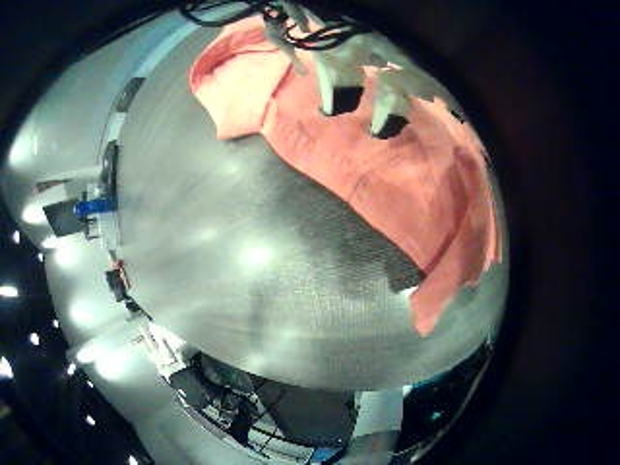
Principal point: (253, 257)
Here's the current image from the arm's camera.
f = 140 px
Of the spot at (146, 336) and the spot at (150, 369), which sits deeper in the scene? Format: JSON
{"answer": "spot at (150, 369)"}
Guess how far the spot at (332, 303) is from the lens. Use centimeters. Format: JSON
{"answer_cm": 11.4}
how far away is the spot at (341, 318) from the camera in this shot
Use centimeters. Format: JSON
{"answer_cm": 11.1}
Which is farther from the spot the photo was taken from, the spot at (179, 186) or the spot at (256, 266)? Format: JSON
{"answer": "spot at (179, 186)"}
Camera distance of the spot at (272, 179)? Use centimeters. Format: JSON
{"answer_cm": 11.6}
